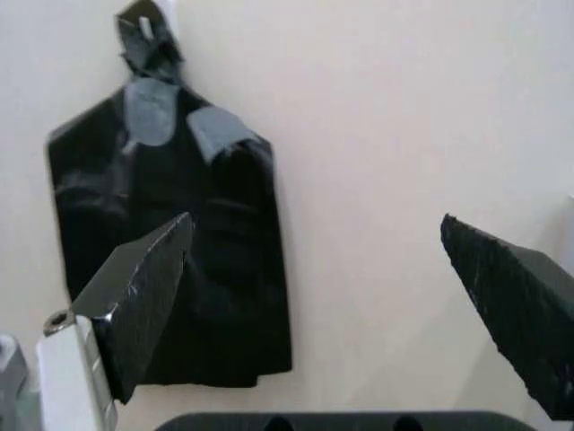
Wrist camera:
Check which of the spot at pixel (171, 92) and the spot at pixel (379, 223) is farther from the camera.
The spot at pixel (379, 223).
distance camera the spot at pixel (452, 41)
384 millimeters.
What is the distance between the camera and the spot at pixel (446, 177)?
424 millimeters.
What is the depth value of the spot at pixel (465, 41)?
382 millimeters.
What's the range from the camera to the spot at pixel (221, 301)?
437 millimeters.
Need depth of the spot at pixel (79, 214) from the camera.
416 millimeters.
